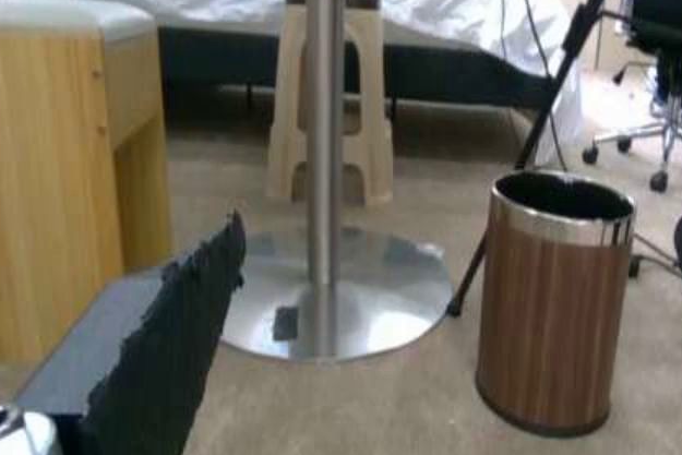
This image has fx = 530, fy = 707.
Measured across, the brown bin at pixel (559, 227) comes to 19 cm.
